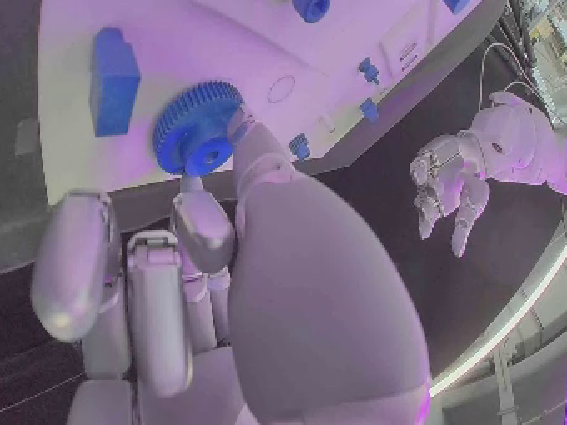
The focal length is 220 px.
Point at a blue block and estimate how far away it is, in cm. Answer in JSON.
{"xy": [115, 80], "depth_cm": 5.2}
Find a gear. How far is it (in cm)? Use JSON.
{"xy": [195, 130], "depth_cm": 11.3}
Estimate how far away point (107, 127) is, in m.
0.062
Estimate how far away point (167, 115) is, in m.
0.106
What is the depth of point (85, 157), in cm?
9.7
